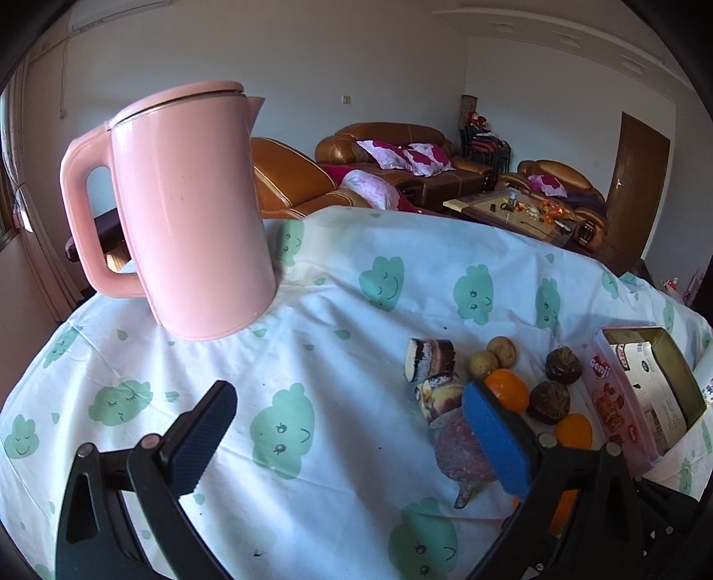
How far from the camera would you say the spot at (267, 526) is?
The depth at the spot at (267, 526) is 4.4 inches.
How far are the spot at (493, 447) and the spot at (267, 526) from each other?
distance from the spot at (493, 447) to the spot at (267, 526) is roughly 5.0 inches
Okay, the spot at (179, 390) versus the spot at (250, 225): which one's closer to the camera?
The nearer to the camera, of the spot at (179, 390) and the spot at (250, 225), is the spot at (179, 390).
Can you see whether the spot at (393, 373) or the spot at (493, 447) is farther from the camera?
Of the two, the spot at (393, 373) and the spot at (493, 447), the farther is the spot at (393, 373).
